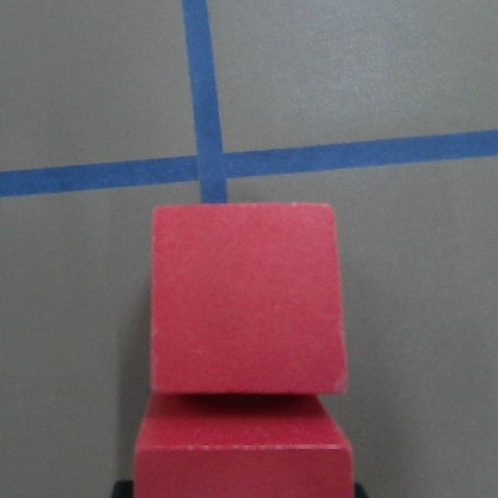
Planning a pinch grasp: is the block at (247, 315) narrower than the 0.09 metres finger gap? Answer in JSON. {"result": true}
